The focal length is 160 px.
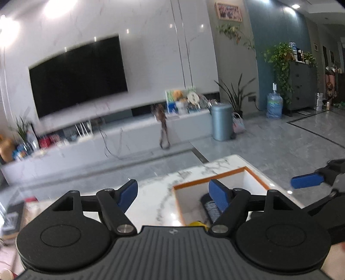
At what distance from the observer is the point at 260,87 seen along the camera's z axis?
214.7 centimetres

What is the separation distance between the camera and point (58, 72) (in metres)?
1.329

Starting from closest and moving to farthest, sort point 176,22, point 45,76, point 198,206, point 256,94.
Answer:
point 198,206 → point 45,76 → point 176,22 → point 256,94

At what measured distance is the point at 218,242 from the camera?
5.0 centimetres

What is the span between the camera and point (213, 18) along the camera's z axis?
1.616m

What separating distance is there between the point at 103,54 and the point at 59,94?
2.238 ft

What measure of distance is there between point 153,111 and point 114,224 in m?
1.948

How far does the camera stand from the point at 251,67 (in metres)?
2.001

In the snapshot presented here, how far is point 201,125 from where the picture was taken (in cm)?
184.7

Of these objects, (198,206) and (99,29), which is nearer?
(198,206)

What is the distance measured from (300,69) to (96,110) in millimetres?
3223

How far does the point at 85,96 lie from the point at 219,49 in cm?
177.0

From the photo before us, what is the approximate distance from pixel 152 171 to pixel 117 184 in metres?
0.332

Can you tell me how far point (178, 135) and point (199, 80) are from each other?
2.462 feet

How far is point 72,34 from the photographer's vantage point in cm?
126.2

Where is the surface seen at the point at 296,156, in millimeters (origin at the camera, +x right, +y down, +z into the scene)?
(1164, 126, 1188)

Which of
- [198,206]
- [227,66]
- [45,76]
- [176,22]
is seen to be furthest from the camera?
[227,66]

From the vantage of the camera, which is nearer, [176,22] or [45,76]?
[45,76]

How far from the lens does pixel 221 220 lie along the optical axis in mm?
64

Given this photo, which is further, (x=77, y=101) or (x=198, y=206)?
(x=77, y=101)

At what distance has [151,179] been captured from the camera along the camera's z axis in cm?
61.6

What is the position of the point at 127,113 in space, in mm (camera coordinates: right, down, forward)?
(-549, -360, 1864)

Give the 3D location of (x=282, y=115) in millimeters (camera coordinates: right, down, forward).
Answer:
(1885, -483, 2262)
